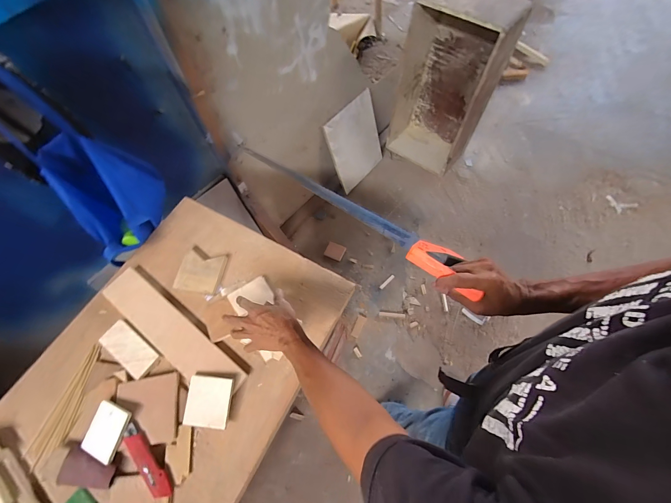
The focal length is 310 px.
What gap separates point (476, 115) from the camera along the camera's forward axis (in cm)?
145.9

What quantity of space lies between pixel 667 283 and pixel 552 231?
162.0cm

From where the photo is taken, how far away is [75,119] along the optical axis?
0.631m

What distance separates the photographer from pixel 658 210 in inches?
61.38

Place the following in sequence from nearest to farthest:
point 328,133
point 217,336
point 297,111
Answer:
point 217,336 → point 297,111 → point 328,133

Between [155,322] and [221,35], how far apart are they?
82.2 cm

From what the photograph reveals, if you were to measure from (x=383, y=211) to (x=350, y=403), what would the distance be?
1446 mm

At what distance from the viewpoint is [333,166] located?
1.635 m

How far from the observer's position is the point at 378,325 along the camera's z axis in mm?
1433

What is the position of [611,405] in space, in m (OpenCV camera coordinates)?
(0.157, 0.087, 0.175)

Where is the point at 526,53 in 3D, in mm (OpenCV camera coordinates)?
(1334, -1381, 2152)

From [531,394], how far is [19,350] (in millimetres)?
1302

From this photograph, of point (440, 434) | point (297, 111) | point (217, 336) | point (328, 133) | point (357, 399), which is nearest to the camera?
point (357, 399)

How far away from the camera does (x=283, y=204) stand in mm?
1532

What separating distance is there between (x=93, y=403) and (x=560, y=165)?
7.400 feet

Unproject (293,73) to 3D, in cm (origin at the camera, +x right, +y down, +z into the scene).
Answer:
(-15.9, -66.8, 115.7)

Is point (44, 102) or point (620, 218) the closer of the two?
point (44, 102)

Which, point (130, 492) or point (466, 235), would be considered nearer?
point (130, 492)

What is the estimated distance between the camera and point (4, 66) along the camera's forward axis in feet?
1.699

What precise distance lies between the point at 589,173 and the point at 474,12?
3.697ft

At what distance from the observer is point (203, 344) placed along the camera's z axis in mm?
662

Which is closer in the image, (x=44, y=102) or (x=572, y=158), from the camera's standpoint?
(x=44, y=102)

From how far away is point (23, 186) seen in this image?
73.1 centimetres
